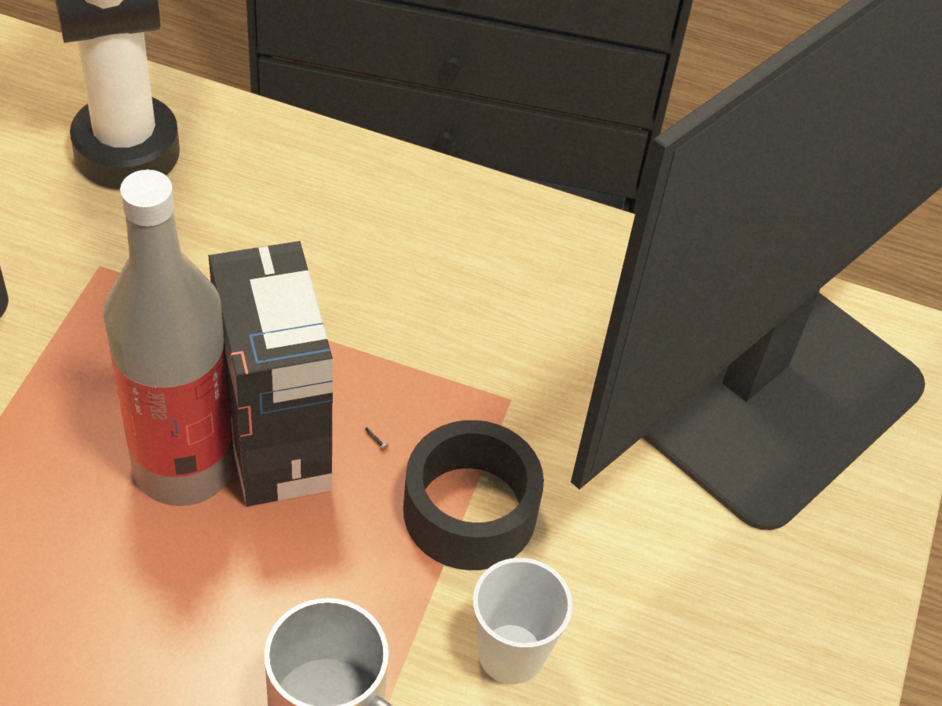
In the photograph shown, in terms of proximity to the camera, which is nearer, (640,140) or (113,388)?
(113,388)

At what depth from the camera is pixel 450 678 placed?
1.061 metres

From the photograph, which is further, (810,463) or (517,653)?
(810,463)

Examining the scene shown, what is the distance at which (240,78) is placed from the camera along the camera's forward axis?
264.5cm

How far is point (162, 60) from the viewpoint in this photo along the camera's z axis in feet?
8.722

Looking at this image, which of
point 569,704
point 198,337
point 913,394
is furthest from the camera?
point 913,394

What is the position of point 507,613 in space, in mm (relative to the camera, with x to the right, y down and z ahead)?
(26, 183, 1073)

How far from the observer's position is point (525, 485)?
1.116m

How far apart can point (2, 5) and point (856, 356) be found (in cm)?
195.9

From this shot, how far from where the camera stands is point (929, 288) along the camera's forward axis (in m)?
2.476

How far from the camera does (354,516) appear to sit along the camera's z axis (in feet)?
3.715

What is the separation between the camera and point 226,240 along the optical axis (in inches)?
50.55

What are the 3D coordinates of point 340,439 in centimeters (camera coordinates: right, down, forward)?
(-10.0, 6.7, 117.2)

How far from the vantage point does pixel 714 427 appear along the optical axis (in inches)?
47.03

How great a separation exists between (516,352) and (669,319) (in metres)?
0.333

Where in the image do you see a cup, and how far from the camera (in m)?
(519, 616), 1.076 m

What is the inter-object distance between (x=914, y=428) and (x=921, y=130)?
27.6 cm

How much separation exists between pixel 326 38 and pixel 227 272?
121.1cm
